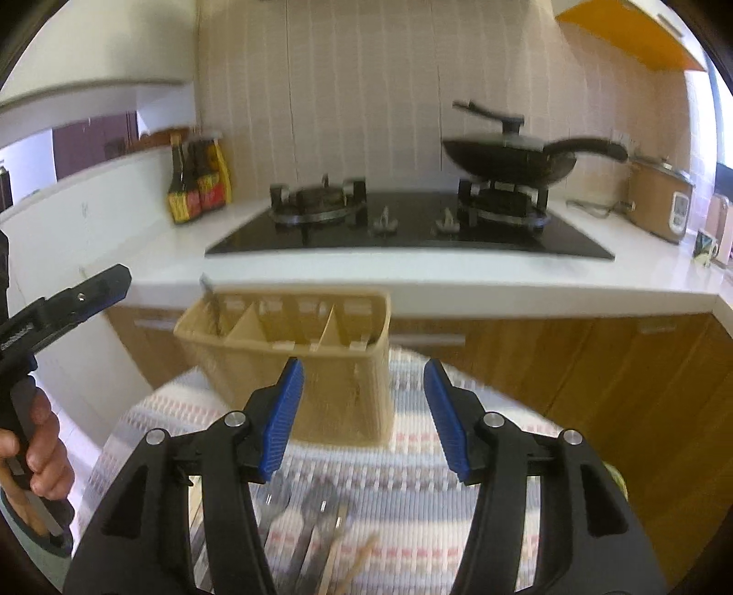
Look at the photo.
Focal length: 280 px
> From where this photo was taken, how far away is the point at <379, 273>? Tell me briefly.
Around 33.7 centimeters.
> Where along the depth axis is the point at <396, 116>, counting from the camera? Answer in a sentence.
The point at <396, 116> sits about 70.8 centimeters away.
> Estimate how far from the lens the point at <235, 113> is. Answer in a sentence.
It's roughly 72.3 centimeters from the lens.
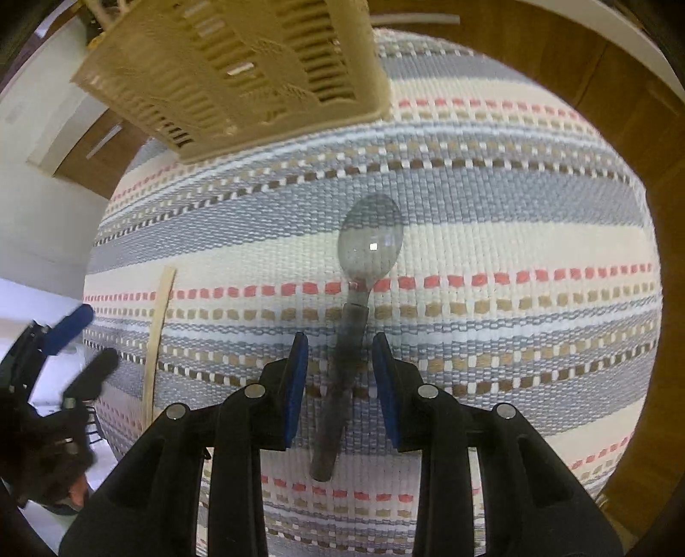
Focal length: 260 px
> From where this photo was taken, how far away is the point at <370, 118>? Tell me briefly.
Around 15.0 centimeters.
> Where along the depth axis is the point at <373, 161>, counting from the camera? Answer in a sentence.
The point at <373, 161> sits about 14.8 centimeters away.
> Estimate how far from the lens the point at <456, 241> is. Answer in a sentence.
It's roughly 12.9 centimeters from the lens.
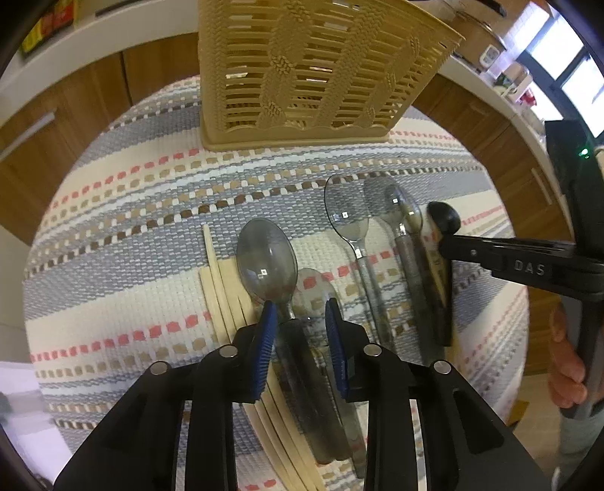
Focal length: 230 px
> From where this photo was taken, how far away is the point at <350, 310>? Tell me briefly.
Around 15.0 centimeters.
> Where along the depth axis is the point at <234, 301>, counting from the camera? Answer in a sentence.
The point at <234, 301> sits about 13.4 centimeters away.
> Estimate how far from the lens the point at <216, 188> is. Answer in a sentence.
It's roughly 15.4 centimeters from the lens.
